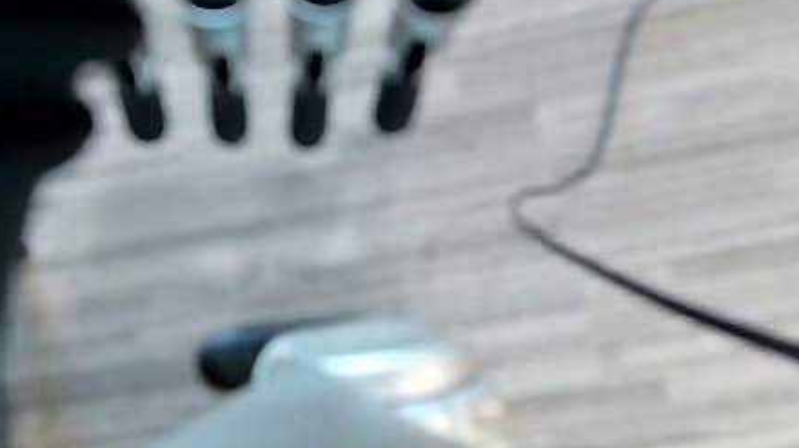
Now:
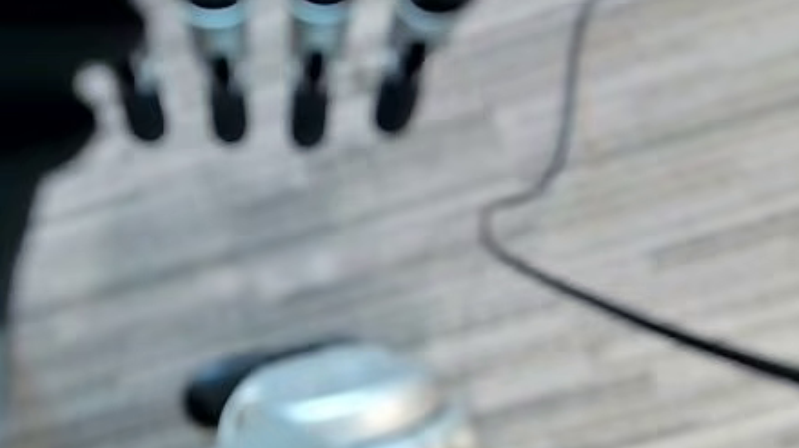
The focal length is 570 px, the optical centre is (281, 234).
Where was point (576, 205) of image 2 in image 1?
[606, 207]
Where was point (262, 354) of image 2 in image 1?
[276, 324]
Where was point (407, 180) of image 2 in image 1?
[439, 166]
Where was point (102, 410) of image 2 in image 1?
[117, 363]
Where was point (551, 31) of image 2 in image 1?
[600, 30]
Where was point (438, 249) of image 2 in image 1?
[463, 238]
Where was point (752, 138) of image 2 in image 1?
[792, 157]
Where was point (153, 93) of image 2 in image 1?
on the gripper
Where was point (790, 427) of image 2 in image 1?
out of view
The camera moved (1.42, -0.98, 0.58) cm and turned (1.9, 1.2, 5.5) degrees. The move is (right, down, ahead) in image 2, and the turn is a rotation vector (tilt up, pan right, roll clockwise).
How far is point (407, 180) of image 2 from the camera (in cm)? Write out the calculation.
Match in image 1: (439, 166)
Lens distortion: small
Corrected for the turn = (439, 166) rotated by (-1.9, -1.2, -5.5) degrees = (419, 171)
Shift in x = 419 - 407 = 12 px
Pixels from centre = 419 - 281 = 138 px
Depth = (focal length * move right - pixels from centre * move ahead) / shift = (570 * 1.42 - 138 * 0.58) / 12 = (809.4 - 80.04) / 12 = 729.36 / 12 = 60.8 cm
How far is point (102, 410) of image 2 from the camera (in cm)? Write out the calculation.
Match in image 1: (117, 363)
Lens distortion: small
Corrected for the turn = (117, 363) rotated by (-1.9, -1.2, -5.5) degrees = (117, 400)
Shift in x = 117 - 102 = 15 px
Pixels from centre = 117 - 281 = -164 px
Depth = (focal length * move right - pixels from centre * move ahead) / shift = (570 * 1.42 - (-164) * 0.58) / 15 = (809.4 - (-95.12)) / 15 = 904.52 / 15 = 60.3 cm
